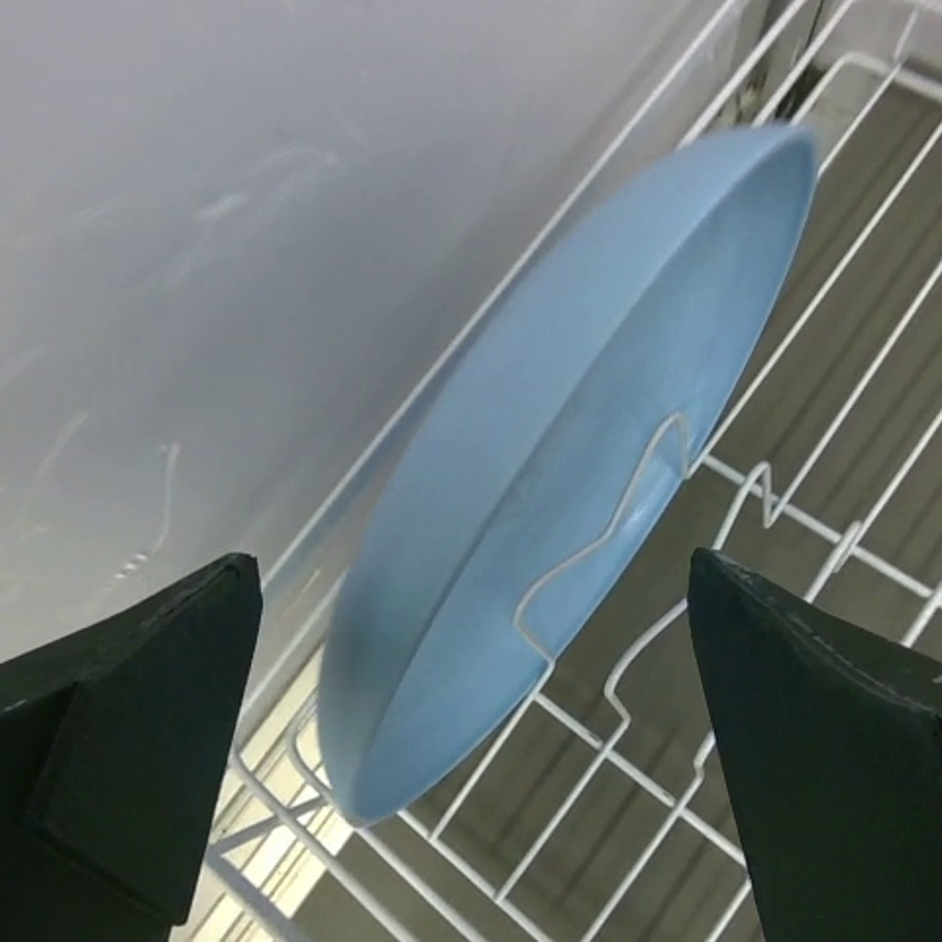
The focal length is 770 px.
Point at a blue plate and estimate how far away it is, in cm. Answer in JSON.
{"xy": [462, 505], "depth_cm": 11.8}
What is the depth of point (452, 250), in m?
0.24
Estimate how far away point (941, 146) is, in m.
0.32
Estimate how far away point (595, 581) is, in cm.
28.2
